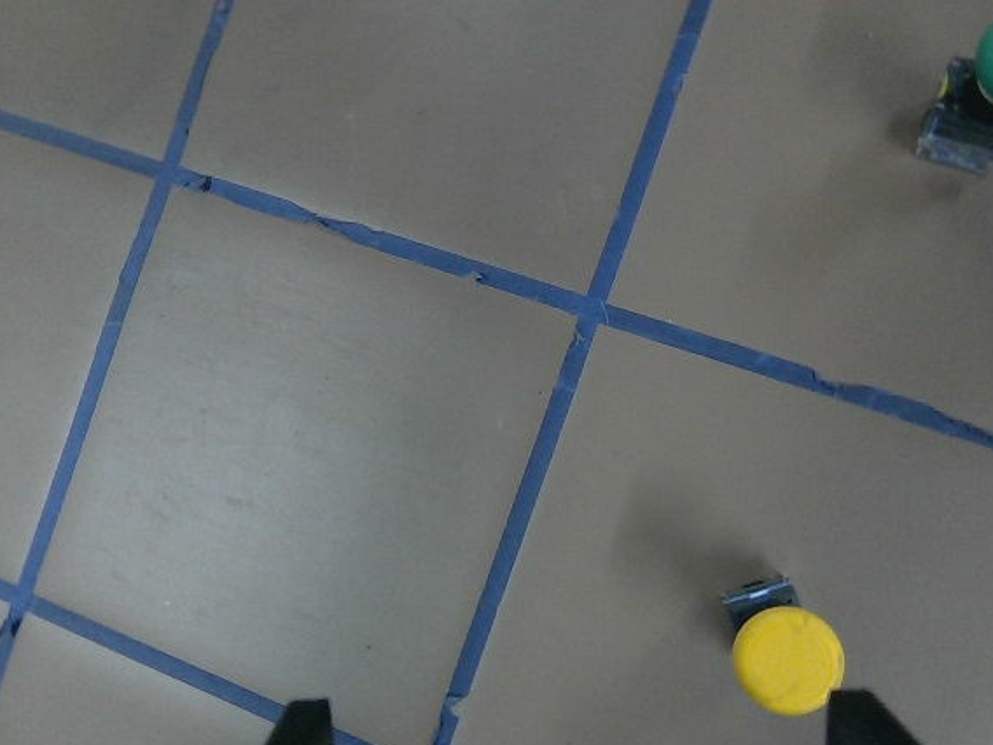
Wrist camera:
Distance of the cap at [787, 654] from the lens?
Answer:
I'd say 29.2 centimetres.
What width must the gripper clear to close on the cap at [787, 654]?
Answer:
About 3.8 centimetres, judging by the image.
